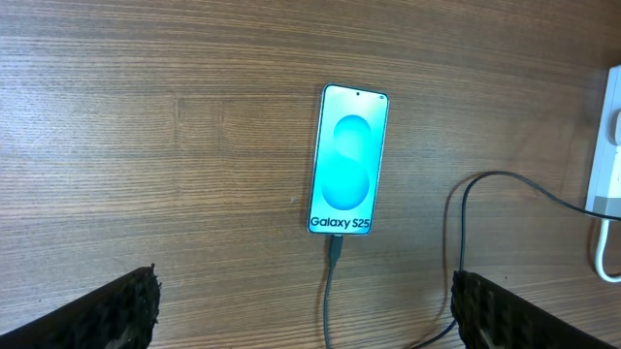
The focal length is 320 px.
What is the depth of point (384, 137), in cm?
33.0
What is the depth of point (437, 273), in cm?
37.7
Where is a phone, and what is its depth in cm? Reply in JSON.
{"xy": [354, 107], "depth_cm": 30.7}
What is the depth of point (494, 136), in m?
0.375
